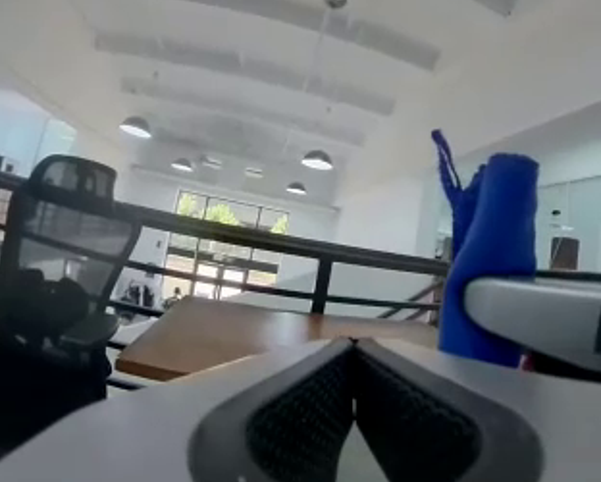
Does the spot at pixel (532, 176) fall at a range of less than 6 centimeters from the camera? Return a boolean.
False

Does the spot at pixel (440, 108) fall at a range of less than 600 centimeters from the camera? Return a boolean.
True

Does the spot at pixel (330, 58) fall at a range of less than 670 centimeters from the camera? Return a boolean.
True

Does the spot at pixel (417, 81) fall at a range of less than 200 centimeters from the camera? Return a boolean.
False

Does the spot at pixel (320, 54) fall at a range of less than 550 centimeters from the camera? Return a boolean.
True

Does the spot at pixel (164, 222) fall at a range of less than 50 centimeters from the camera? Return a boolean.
False

